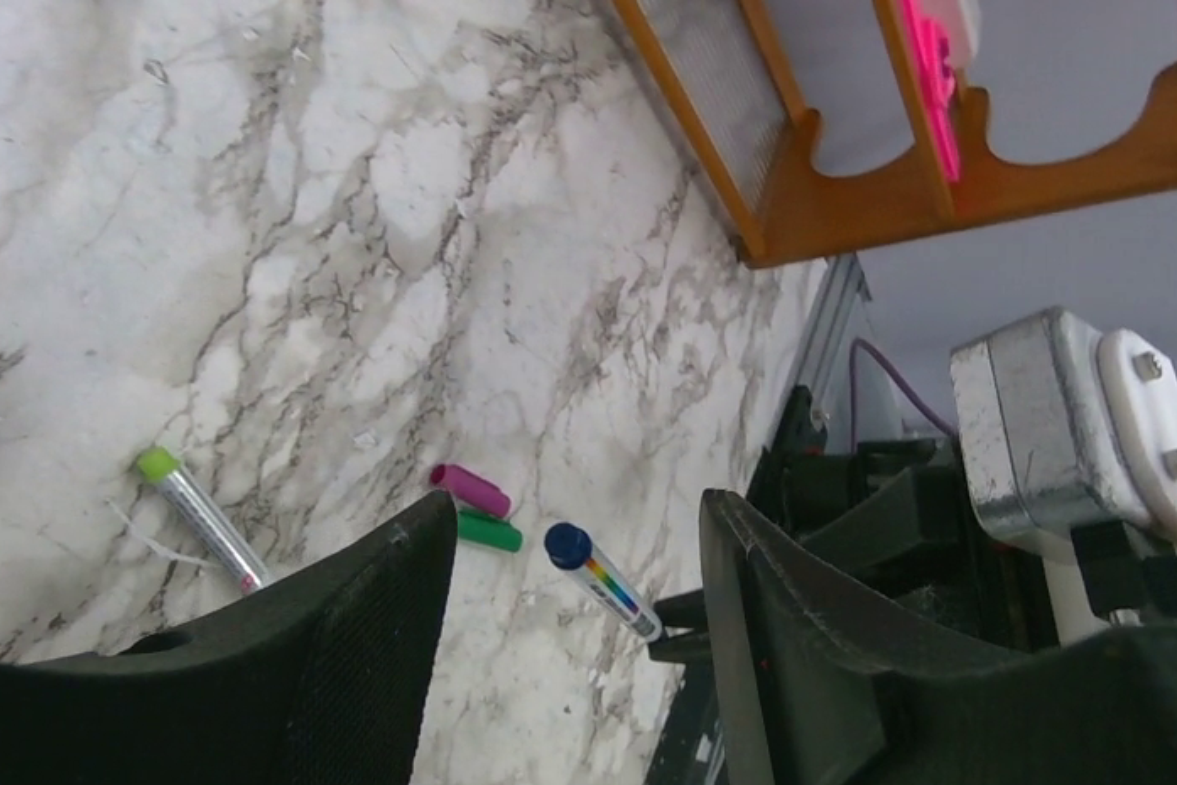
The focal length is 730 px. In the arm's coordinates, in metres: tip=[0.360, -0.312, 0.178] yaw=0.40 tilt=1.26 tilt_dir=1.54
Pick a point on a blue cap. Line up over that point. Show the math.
Blue cap: pixel (568, 541)
Going straight down, the gripper lands at: (221, 518)
Error right in the image ≈ 0.017 m
Error up in the image ≈ -0.007 m
Image right, in the arm's axes = (cos(yaw), sin(yaw)) = (cos(0.40), sin(0.40)) = (0.921, 0.389)
Image up, in the arm's axes = (-sin(yaw), cos(yaw)) = (-0.389, 0.921)
Move = error right · image right + error up · image up = 0.017 · (0.921, 0.389) + (-0.007) · (-0.389, 0.921) = (0.018, 0.000) m
Goal = tip + move = (0.360, -0.312) + (0.018, 0.000) = (0.378, -0.312) m
Distance to move = √(0.018² + 0.000²) = 0.018 m
Lined up before moving (within 0.02 m)? 0.018 < 0.02, so yes
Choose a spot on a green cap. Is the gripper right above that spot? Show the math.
Green cap: pixel (156, 463)
Going straight down, the gripper lands at: (221, 518)
Error right in the image ≈ -0.020 m
Error up in the image ≈ 0.016 m
Image right, in the arm's axes = (cos(yaw), sin(yaw)) = (cos(0.40), sin(0.40)) = (0.921, 0.389)
Image up, in the arm's axes = (-sin(yaw), cos(yaw)) = (-0.389, 0.921)
Move = error right · image right + error up · image up = -0.020 · (0.921, 0.389) + 0.016 · (-0.389, 0.921) = (-0.025, 0.007) m
Goal = tip + move = (0.360, -0.312) + (-0.025, 0.007) = (0.335, -0.305) m
Distance to move = √((-0.025)² + 0.007²) = 0.026 m
Lined up (within 0.02 m)? 0.026 ≥ 0.02, so no
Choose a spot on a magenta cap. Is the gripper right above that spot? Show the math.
Magenta cap: pixel (473, 490)
Going straight down, the gripper lands at: (221, 518)
Error right in the image ≈ 0.109 m
Error up in the image ≈ 0.015 m
Image right, in the arm's axes = (cos(yaw), sin(yaw)) = (cos(0.40), sin(0.40)) = (0.921, 0.389)
Image up, in the arm's axes = (-sin(yaw), cos(yaw)) = (-0.389, 0.921)
Move = error right · image right + error up · image up = 0.109 · (0.921, 0.389) + 0.015 · (-0.389, 0.921) = (0.095, 0.056) m
Goal = tip + move = (0.360, -0.312) + (0.095, 0.056) = (0.455, -0.256) m
Distance to move = √(0.095² + 0.056²) = 0.110 m
Lined up (within 0.02 m)? 0.110 ≥ 0.02, so no
